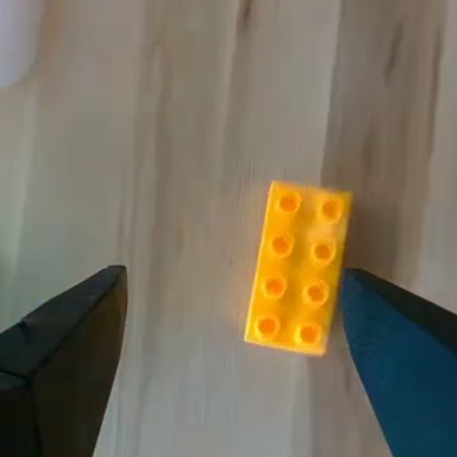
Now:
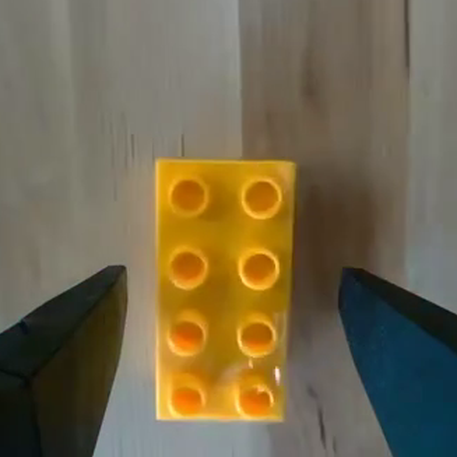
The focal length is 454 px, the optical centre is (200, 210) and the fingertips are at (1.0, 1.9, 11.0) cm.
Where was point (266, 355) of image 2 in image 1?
[320, 304]
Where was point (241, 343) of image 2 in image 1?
[306, 295]
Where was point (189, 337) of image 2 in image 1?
[275, 287]
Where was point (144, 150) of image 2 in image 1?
[261, 176]
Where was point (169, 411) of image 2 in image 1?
[255, 334]
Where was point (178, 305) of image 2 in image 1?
[274, 262]
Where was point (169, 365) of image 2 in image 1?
[260, 303]
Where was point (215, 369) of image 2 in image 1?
[289, 307]
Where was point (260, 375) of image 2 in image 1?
[314, 318]
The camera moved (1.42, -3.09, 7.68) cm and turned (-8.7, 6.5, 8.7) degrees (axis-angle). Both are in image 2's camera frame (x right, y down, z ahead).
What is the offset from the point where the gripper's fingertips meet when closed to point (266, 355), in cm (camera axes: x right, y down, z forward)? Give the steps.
Match in image 1: (320, 304)
Lens distortion: small
Without the rotation = (320, 304) rotated by (8.7, -6.5, -8.7) degrees = (272, 218)
Parallax in y = 218 - 355 = -137 px
Pixels from centre = 218 - 210 = 8 px
Depth = (focal length · move down - pixels from centre · move ahead) / parallax = (454 · (-3.09) - 8 · 7.68) / (-137) = (-1402.86 - 61.44) / (-137) = -1464.3 / (-137) = 10.7 cm
Right of the camera = (x - centre x) · depth / focal length = (266 - 200) · 10.7 / 454 = 1.6 cm
Down from the camera = (y - centre y) · depth / focal length = (355 - 210) · 10.7 / 454 = 3.4 cm
Offset = (right, down, depth) - fingertips = (1.6, 3.4, 10.7) - (1.0, 1.9, 11.0) = (0.6, 1.5, -0.3) cm
Would closing now pinch that exact spot? maybe
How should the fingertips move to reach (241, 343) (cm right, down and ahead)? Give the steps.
Match in image 1: (306, 295)
Lens distortion: small
Without the rotation = (306, 295) rotated by (8.7, -6.5, -8.7) degrees = (258, 212)
Parallax in y = 212 - 343 = -131 px
Pixels from centre = 212 - 210 = 2 px
Depth = (focal length · move down - pixels from centre · move ahead) / parallax = (454 · (-3.09) - 2 · 7.68) / (-131) = (-1402.86 - 15.36) / (-131) = -1418.22 / (-131) = 10.8 cm
Right of the camera = (x - centre x) · depth / focal length = (241 - 200) · 10.8 / 454 = 1.0 cm
Down from the camera = (y - centre y) · depth / focal length = (343 - 210) · 10.8 / 454 = 3.2 cm
Offset = (right, down, depth) - fingertips = (1.0, 3.2, 10.8) - (1.0, 1.9, 11.0) = (0.0, 1.3, -0.2) cm
Would closing now pinch that exact spot? maybe
